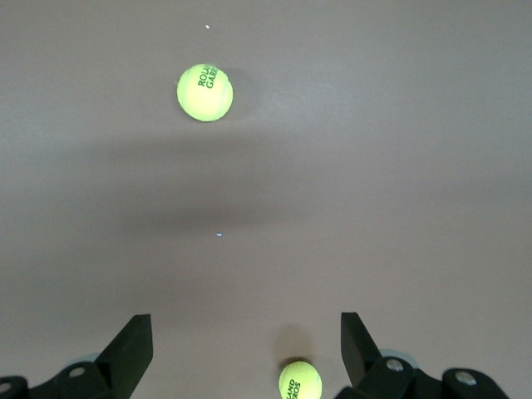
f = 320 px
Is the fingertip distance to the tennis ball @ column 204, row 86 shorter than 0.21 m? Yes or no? No.
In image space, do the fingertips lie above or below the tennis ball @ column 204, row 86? Below.
